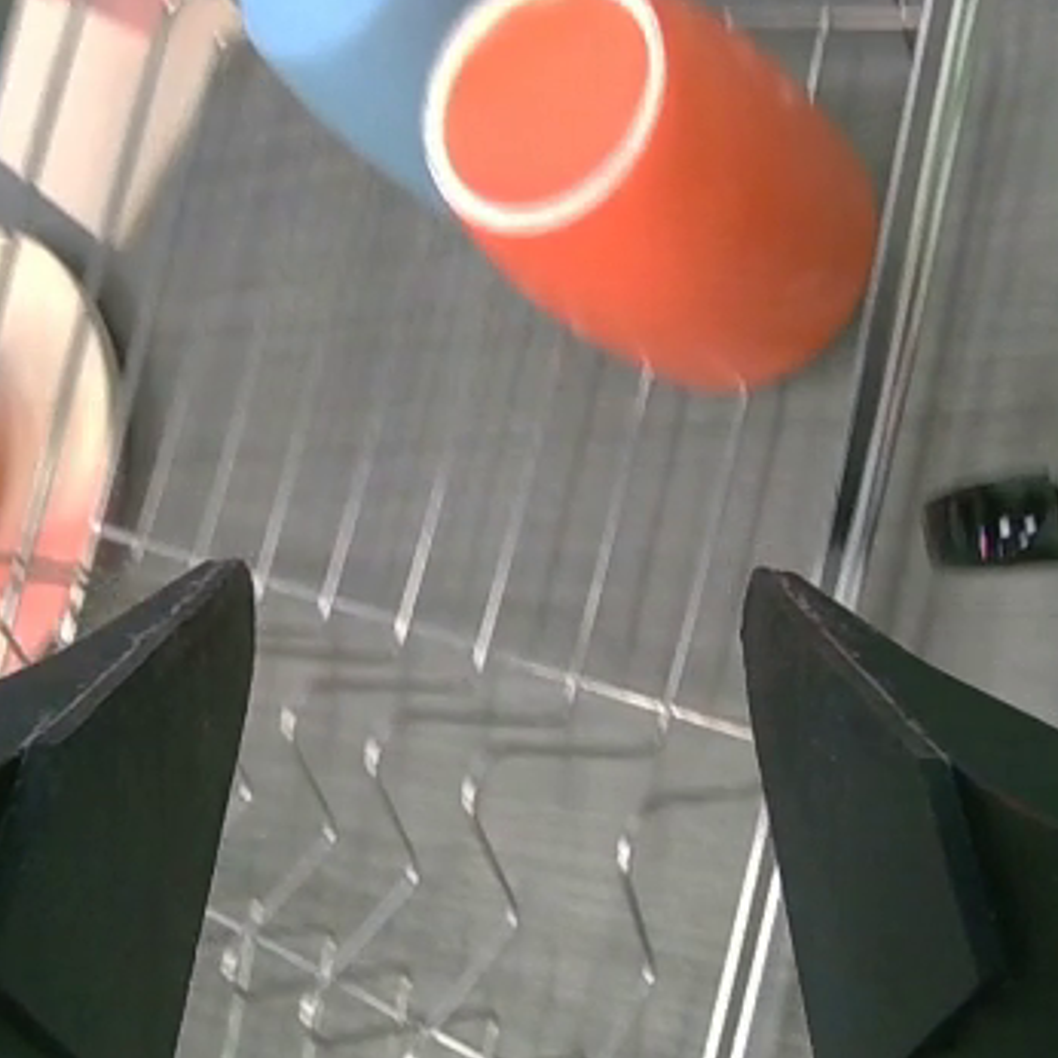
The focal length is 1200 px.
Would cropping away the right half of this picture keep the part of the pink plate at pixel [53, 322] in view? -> Yes
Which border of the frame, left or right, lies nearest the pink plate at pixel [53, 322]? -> Left
